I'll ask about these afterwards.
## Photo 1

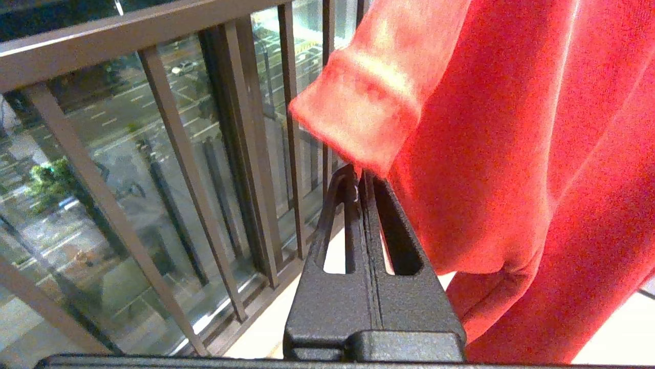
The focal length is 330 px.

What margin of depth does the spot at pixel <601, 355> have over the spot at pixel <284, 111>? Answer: 439 millimetres
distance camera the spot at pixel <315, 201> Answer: 1048 millimetres
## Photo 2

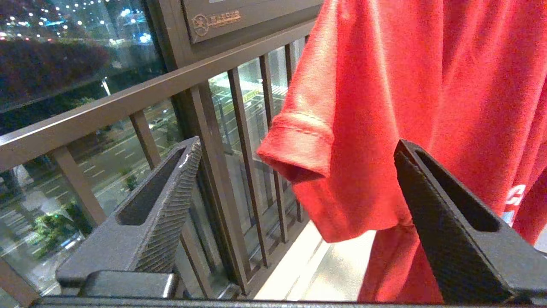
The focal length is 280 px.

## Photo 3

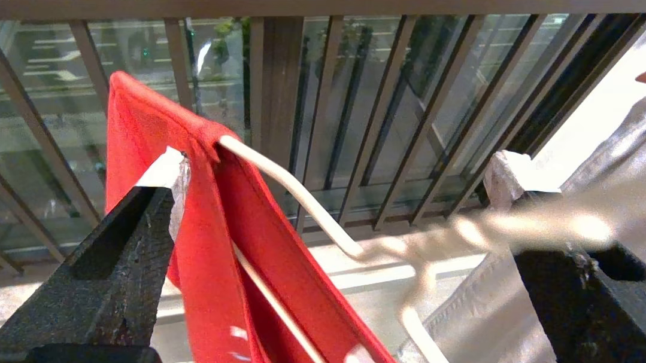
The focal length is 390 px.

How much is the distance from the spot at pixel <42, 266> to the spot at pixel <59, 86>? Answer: 680 millimetres
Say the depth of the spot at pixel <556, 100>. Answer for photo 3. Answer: 988 millimetres
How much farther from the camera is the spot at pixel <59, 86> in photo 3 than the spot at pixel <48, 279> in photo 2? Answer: 154 millimetres
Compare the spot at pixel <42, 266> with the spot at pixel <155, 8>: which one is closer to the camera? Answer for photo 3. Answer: The spot at pixel <155, 8>
